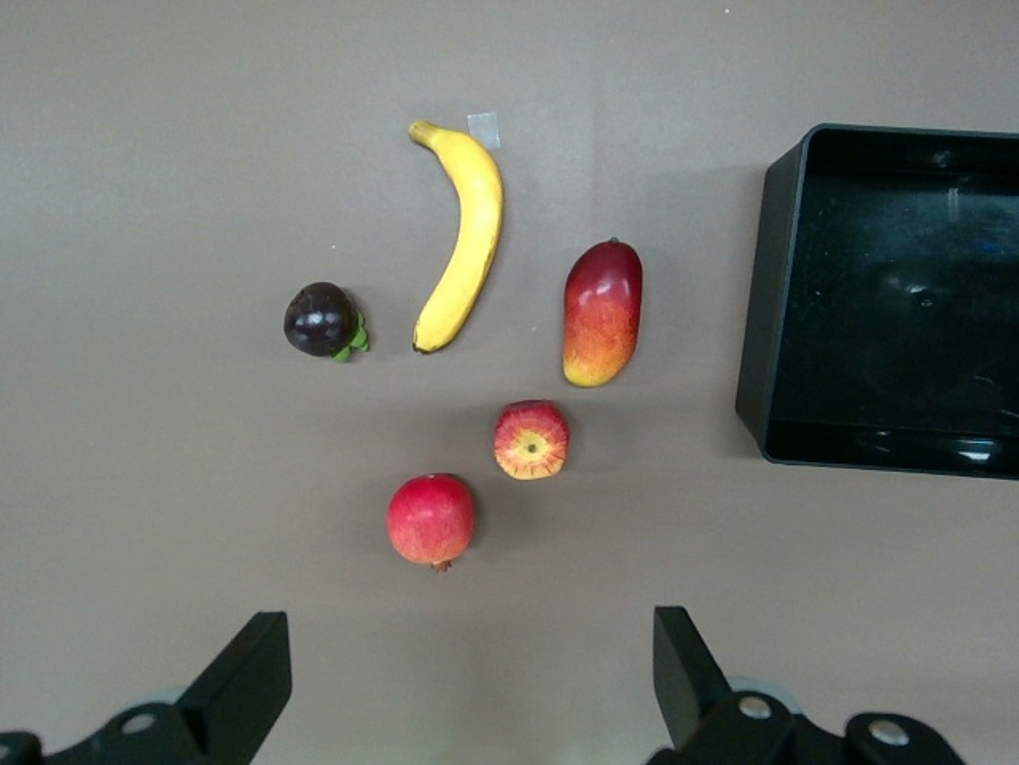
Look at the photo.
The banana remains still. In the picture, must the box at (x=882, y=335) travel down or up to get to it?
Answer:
up
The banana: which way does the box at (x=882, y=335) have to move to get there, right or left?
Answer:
left
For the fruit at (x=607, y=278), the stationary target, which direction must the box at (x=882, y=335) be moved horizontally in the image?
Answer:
left
